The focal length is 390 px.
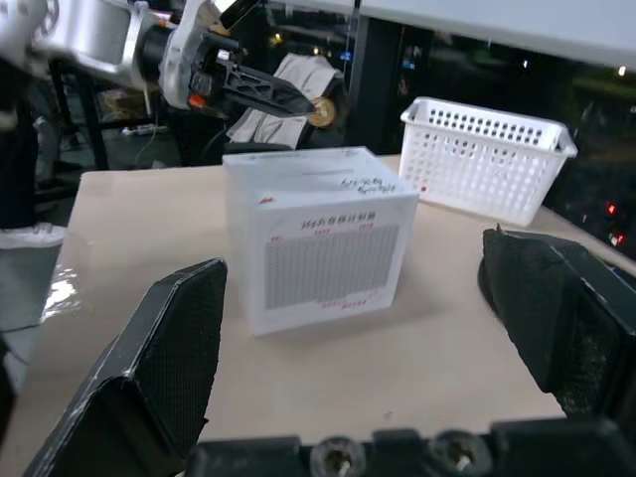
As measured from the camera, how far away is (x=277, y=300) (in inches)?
14.74

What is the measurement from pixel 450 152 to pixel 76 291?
1.761 ft

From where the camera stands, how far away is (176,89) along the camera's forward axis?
287 millimetres

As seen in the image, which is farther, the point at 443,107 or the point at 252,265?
the point at 443,107

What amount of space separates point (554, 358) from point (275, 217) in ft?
0.87

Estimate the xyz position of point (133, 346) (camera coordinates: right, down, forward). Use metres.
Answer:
(-0.029, 0.018, 0.063)

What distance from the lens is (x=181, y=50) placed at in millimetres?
277

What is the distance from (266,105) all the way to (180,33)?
0.08 meters

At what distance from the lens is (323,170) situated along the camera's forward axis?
387 millimetres

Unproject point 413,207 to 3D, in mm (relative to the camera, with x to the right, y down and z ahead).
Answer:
(96, -29, 375)

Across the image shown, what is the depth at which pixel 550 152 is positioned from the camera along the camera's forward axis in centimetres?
55.1

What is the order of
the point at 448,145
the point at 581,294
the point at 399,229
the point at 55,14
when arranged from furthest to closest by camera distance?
the point at 448,145
the point at 399,229
the point at 55,14
the point at 581,294

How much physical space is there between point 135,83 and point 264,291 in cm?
20.3

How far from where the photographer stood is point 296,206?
324mm

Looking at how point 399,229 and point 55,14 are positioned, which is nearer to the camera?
point 55,14

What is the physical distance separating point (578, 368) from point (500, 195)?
600 mm

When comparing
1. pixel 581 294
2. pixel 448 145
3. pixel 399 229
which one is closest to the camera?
pixel 581 294

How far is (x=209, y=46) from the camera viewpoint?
0.951ft

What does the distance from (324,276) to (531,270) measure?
304mm

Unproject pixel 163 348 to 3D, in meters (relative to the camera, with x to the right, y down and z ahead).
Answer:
(-0.026, 0.019, 0.067)

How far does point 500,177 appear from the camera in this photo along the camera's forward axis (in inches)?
23.39

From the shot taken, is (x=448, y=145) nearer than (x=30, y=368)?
No

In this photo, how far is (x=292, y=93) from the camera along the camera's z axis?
0.971 feet
